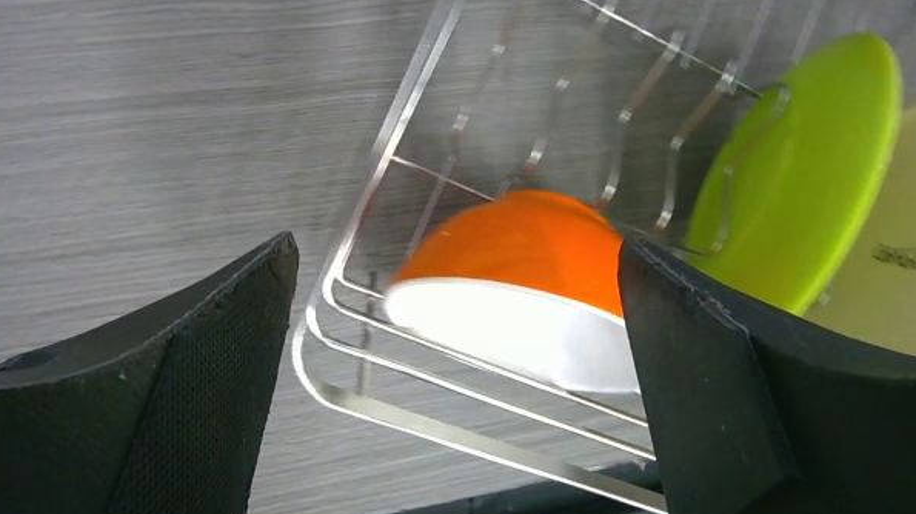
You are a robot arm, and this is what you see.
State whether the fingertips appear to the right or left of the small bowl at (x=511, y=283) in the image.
left

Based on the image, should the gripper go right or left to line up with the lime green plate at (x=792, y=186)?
right

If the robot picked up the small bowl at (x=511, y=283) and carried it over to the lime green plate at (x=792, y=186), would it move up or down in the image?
up

